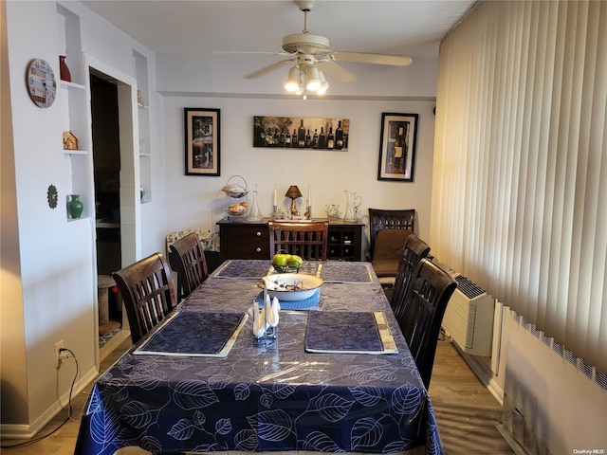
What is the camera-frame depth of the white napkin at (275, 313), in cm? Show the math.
Edges: (275, 297), (274, 326)
Actual span across the line of sight ~ 10.8 cm
Span in the image = sqrt((275 - 274)**2 + (326 - 297)**2) = 29 px
Focal length ~ 450 px
Distance = focal length * actual span / span in the image = 450 * 10.8 / 29 = 167.6 cm
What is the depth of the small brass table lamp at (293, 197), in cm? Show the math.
Edges: (289, 186), (298, 216)
Actual span across the line of sight ~ 31.1 cm
Span in the image = sqrt((298 - 289)**2 + (216 - 186)**2) = 31 px
Distance = focal length * actual span / span in the image = 450 * 31.1 / 31 = 451.5 cm
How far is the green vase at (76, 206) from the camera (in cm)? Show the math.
Edges: (75, 194), (75, 219)
Actual span across the line of sight ~ 14.8 cm
Span in the image = 219 - 194 = 25 px
Distance = focal length * actual span / span in the image = 450 * 14.8 / 25 = 266.4 cm
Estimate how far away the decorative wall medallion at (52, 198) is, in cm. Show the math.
Edges: (52, 184), (52, 209)
Actual span across the line of sight ~ 13.6 cm
Span in the image = 209 - 184 = 25 px
Distance = focal length * actual span / span in the image = 450 * 13.6 / 25 = 244.8 cm
